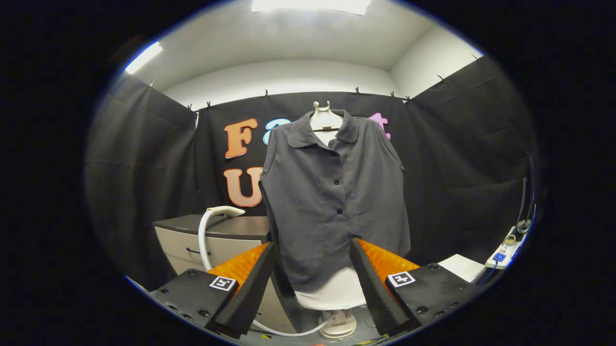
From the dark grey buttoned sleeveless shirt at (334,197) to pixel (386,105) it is 1.359 metres.
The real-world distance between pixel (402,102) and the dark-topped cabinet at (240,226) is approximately 1.829 metres.
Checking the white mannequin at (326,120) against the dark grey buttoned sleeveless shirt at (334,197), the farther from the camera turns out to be the white mannequin.
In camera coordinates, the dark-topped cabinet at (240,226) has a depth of 0.510 metres.
